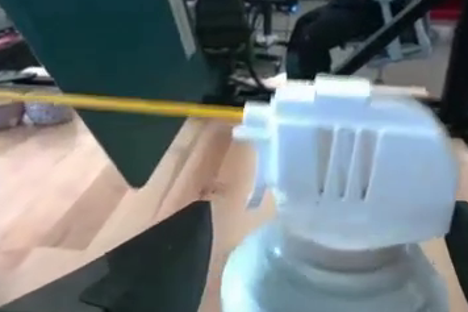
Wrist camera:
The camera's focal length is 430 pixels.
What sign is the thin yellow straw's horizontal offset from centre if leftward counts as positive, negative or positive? positive
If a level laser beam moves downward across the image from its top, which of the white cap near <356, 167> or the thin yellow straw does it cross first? the thin yellow straw
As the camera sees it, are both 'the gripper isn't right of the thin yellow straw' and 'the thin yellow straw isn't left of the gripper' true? no
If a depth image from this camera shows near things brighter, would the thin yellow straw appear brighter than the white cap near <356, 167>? no
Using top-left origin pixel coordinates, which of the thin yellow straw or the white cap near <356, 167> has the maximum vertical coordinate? the white cap
